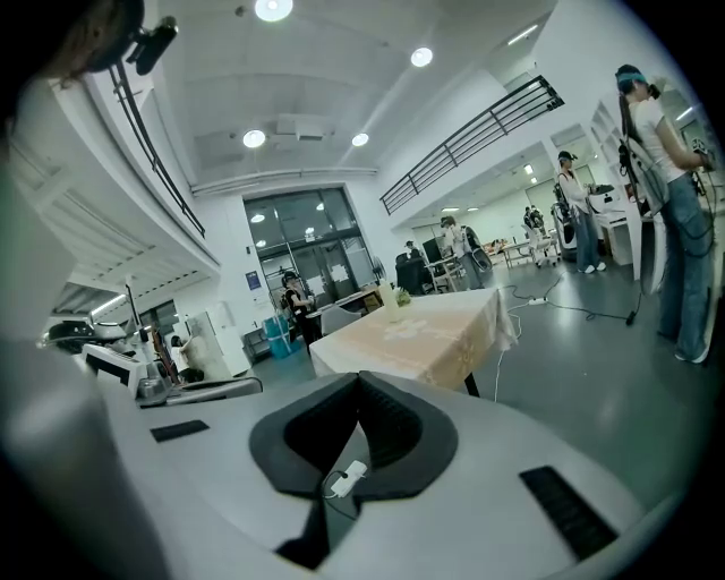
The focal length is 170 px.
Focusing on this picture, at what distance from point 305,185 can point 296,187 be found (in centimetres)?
30.4

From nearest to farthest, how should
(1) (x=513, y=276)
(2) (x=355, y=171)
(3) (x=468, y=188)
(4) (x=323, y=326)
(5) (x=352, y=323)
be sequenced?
(5) (x=352, y=323), (4) (x=323, y=326), (1) (x=513, y=276), (3) (x=468, y=188), (2) (x=355, y=171)

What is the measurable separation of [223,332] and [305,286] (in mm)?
2462

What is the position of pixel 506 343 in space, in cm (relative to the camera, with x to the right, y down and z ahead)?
(69.1, 26.4, 63.3)

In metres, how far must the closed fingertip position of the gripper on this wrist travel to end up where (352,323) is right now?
0.964

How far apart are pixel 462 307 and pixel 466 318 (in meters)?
0.114

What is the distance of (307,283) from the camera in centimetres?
490.7

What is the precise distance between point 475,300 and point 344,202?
6410 mm

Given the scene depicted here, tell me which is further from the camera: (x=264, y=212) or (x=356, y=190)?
(x=356, y=190)

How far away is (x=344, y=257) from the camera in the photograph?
18.548ft

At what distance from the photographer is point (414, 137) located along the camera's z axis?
4.193 meters

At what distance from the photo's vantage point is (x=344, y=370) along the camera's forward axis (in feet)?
1.650

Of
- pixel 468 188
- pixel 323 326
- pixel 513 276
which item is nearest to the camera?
pixel 323 326

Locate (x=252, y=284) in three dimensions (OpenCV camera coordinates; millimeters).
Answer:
(-2765, -64, 4007)

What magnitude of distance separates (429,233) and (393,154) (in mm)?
3601

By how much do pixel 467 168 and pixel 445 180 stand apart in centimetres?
69.4

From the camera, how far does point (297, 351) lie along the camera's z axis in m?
3.513

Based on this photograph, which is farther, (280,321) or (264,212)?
(264,212)

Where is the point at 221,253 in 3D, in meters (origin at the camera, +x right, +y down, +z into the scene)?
(-3.577, -0.890, 3.707)

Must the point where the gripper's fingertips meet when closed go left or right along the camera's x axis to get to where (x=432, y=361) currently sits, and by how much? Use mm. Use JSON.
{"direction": "right", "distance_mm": 190}

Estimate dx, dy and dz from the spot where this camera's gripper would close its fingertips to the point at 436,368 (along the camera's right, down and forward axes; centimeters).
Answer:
(20.4, 15.4, 28.3)

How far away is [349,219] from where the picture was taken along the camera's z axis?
6025 mm

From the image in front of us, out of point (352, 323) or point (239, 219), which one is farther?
point (239, 219)

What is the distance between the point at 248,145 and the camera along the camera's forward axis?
9.557 ft

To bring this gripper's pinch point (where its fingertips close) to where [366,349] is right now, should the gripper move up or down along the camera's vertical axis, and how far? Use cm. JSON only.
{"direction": "down", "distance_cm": 17.6}

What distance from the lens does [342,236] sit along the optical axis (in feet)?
18.696

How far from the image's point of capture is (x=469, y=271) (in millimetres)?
2873
